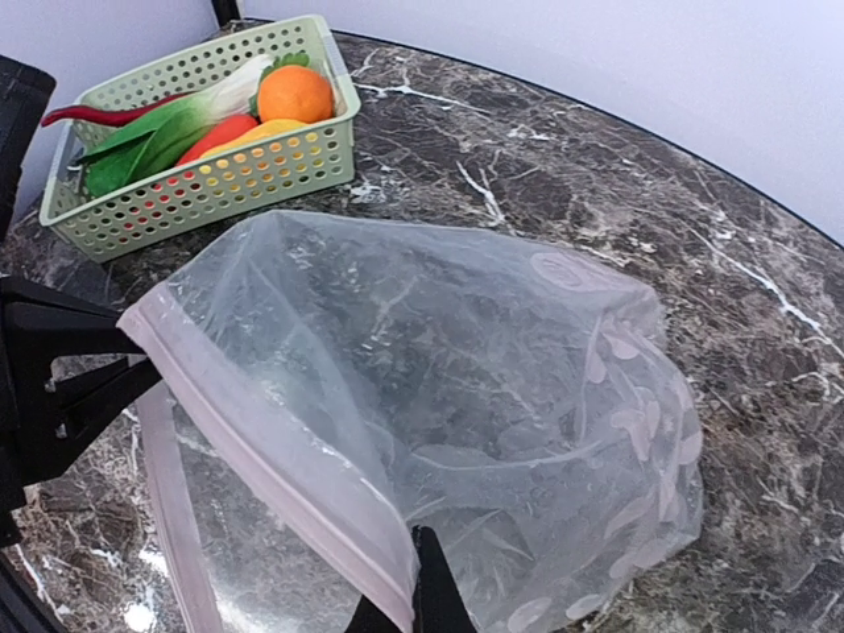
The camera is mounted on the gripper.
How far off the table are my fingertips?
About 20.0 cm
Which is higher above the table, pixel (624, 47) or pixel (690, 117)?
Pixel (624, 47)
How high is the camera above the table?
About 30.7 cm
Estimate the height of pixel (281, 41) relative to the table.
About 6.0 cm
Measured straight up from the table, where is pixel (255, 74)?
About 5.8 cm
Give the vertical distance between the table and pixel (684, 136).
About 0.0 cm
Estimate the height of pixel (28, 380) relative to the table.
About 20.0 cm
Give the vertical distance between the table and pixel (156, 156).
About 5.7 cm
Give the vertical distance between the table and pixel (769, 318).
About 0.0 cm
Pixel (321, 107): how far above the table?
About 4.7 cm
